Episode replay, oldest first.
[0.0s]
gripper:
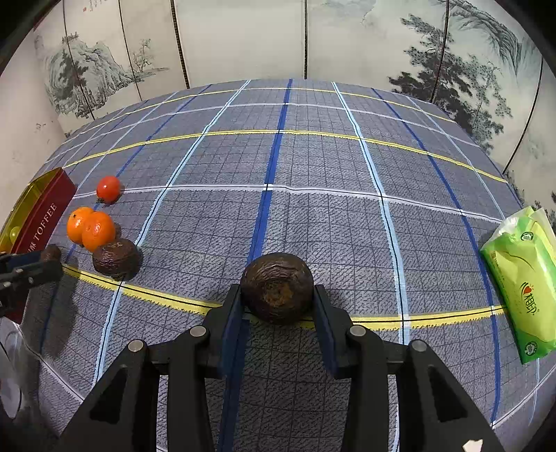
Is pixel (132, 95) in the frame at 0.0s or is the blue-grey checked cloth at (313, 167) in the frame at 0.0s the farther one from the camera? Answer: pixel (132, 95) in the frame at 0.0s
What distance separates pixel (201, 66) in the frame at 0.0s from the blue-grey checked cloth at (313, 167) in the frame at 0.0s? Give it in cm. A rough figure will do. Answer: 82
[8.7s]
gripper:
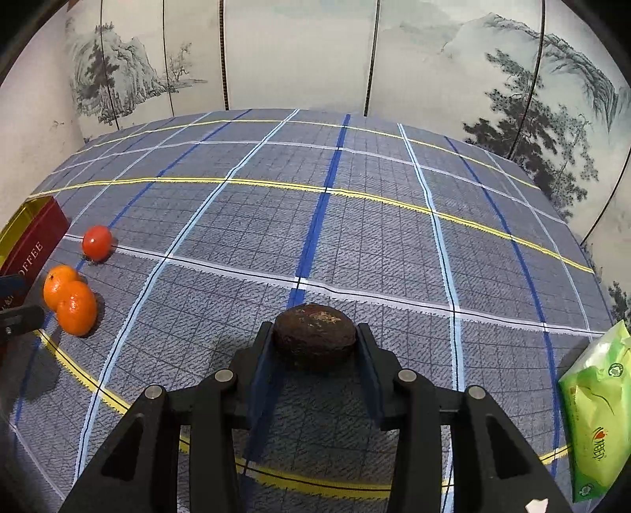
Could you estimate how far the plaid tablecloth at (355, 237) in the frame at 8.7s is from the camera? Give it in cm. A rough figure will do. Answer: 18
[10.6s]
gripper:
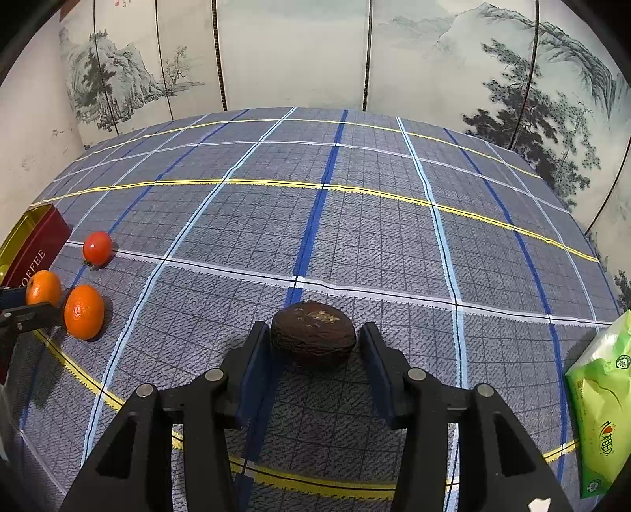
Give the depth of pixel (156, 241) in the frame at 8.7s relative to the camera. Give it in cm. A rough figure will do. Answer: 17
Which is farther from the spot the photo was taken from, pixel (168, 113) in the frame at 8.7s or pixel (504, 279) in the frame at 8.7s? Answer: pixel (168, 113) in the frame at 8.7s
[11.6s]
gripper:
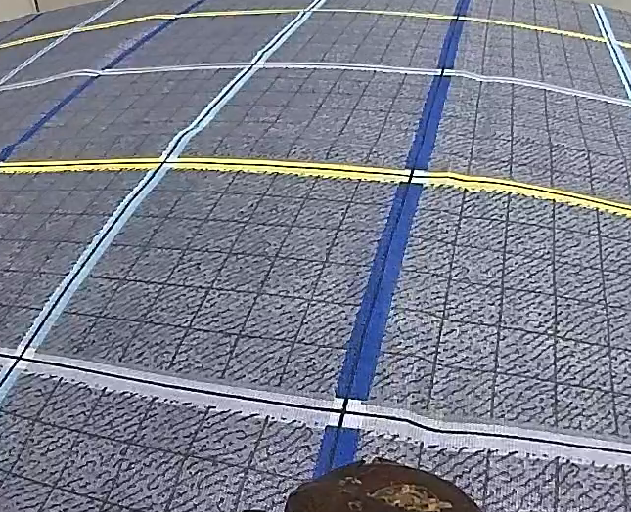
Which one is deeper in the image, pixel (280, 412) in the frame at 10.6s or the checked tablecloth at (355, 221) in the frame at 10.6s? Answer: checked tablecloth at (355, 221) in the frame at 10.6s
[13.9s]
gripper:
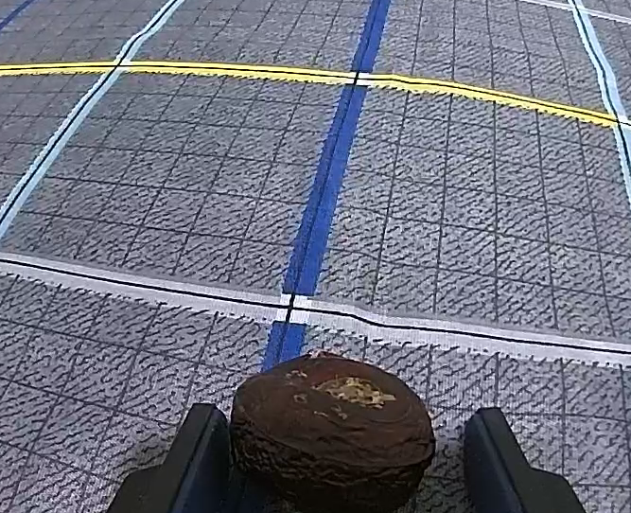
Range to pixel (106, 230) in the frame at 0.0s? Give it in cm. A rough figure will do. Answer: 14
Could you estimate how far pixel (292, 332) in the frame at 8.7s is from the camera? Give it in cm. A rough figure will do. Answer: 10
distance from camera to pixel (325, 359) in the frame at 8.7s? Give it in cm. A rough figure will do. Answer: 10
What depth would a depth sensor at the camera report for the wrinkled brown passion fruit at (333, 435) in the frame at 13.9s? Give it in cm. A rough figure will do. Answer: 10
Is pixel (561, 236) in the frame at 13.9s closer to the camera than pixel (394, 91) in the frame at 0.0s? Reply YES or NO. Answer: YES
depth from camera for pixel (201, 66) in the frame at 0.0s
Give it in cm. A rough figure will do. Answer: 62
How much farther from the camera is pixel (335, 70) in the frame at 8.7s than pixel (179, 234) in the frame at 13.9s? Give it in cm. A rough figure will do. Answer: 40
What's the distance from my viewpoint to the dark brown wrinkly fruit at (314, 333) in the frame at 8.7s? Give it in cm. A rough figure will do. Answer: 10
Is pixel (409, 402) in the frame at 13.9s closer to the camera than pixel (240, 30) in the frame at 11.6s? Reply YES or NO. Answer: YES
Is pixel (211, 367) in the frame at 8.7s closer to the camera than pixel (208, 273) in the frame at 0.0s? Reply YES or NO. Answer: YES
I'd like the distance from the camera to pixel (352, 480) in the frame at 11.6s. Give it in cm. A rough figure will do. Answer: 10
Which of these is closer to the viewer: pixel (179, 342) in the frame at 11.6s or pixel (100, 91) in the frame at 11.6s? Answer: pixel (179, 342) in the frame at 11.6s
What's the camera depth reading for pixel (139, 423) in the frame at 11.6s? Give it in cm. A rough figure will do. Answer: 15
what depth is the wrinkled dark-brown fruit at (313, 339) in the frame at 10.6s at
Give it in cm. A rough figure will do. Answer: 10
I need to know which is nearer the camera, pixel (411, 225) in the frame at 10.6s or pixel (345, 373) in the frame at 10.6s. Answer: pixel (345, 373) in the frame at 10.6s
